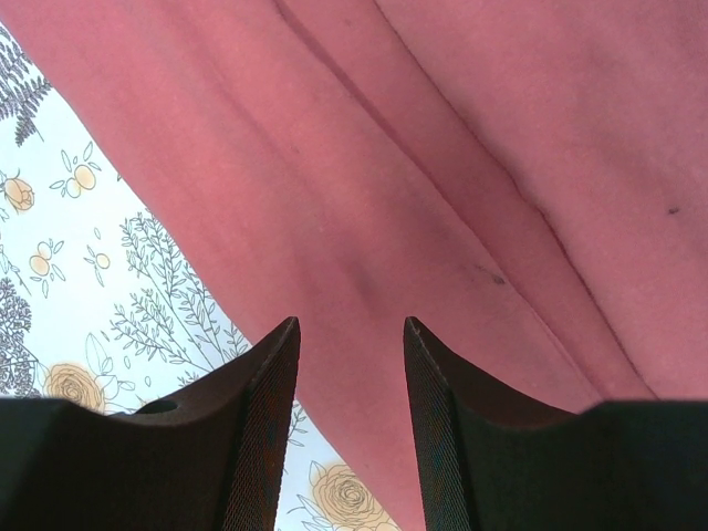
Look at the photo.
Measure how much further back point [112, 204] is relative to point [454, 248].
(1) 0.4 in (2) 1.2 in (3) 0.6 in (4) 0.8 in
2
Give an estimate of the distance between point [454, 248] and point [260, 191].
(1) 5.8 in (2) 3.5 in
2
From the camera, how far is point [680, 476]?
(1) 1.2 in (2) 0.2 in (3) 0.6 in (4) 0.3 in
1
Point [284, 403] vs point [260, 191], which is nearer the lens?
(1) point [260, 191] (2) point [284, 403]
2
